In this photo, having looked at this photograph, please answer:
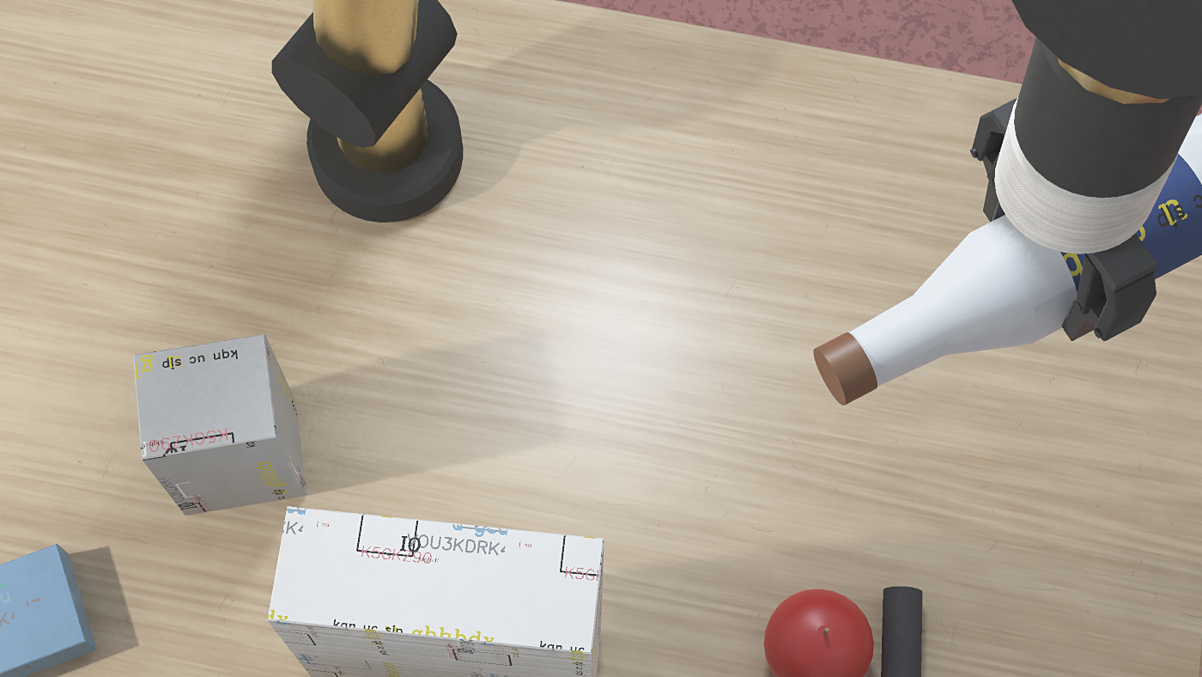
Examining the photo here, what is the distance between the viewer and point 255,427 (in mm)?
1041

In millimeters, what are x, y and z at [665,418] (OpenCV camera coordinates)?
(43, 53, 1173)

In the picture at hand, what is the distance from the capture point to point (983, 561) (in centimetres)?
113.9

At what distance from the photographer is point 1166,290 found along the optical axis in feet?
3.970

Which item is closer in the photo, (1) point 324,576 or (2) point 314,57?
(1) point 324,576

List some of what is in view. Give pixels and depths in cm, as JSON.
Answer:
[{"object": "bottle", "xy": [1003, 290], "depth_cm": 80.7}]

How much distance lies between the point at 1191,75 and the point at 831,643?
56.1cm

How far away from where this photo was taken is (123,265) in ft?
3.974

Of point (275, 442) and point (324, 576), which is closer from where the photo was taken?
point (324, 576)

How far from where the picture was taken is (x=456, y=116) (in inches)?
48.00

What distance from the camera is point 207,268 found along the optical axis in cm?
121.1

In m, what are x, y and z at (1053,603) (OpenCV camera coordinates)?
(0.290, 0.170, 1.130)

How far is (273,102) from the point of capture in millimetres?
1259

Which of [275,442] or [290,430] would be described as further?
[290,430]

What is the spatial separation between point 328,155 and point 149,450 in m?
0.267

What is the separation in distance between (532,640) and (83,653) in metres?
0.365

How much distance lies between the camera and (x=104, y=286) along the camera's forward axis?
1206mm

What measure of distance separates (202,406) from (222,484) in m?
0.076
